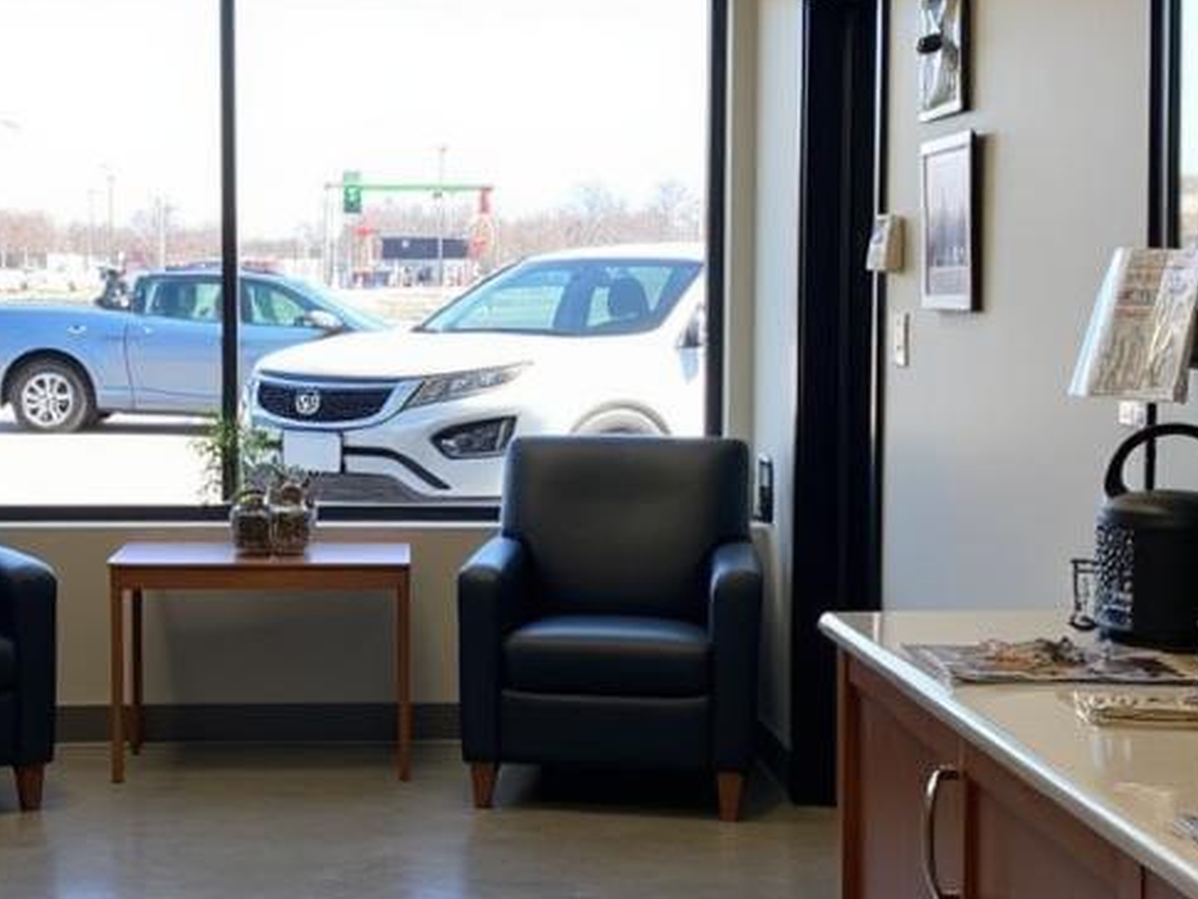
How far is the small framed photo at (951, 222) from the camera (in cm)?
385.4
